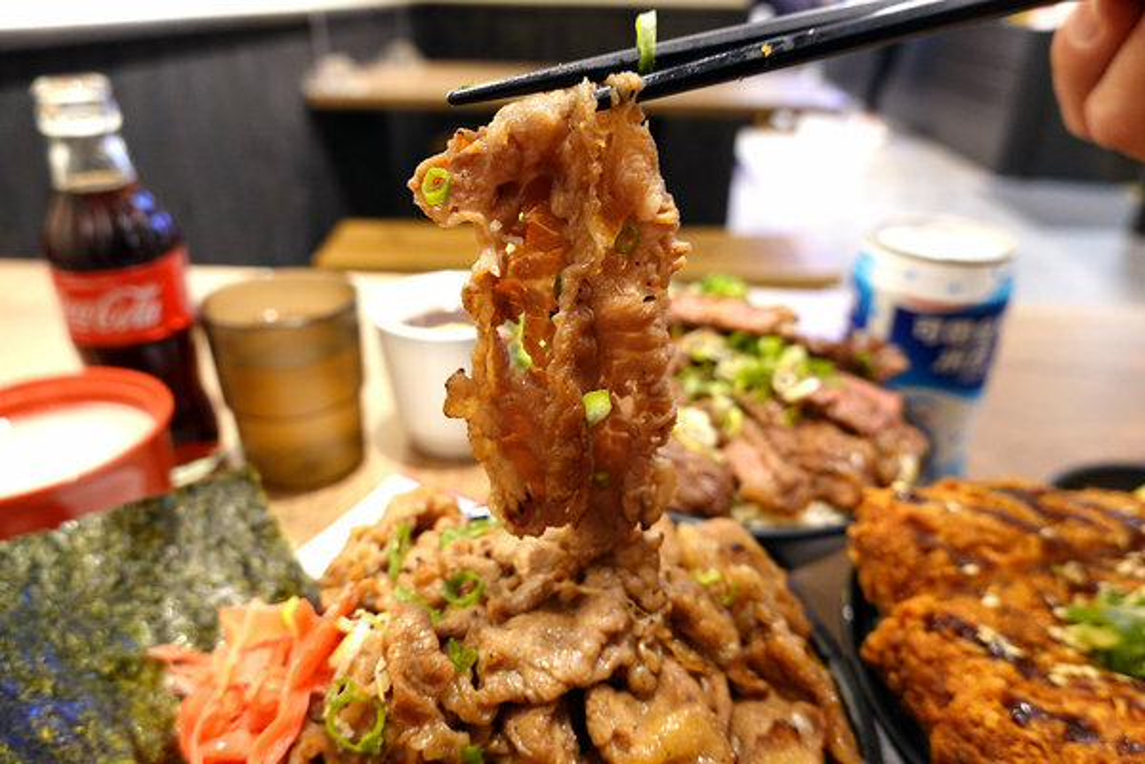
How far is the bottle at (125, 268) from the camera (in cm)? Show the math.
Endpoints: (70, 75), (180, 463)
True size ~ 19.9 cm
Size in pixels = sqrt((180 - 70)**2 + (463 - 75)**2) = 403 px
Focal length ~ 760 px
Depth = focal length * true size / size in pixels = 760 * 19.9 / 403 = 37.5 cm
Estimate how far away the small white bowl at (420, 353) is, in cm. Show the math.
Endpoints: (416, 274), (442, 460)
True size ~ 10.2 cm
Size in pixels = sqrt((442 - 416)**2 + (460 - 274)**2) = 188 px
Depth = focal length * true size / size in pixels = 760 * 10.2 / 188 = 41.2 cm
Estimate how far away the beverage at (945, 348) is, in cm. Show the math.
Endpoints: (993, 227), (923, 479)
True size ~ 12.6 cm
Size in pixels = sqrt((993 - 923)**2 + (479 - 227)**2) = 262 px
Depth = focal length * true size / size in pixels = 760 * 12.6 / 262 = 36.5 cm
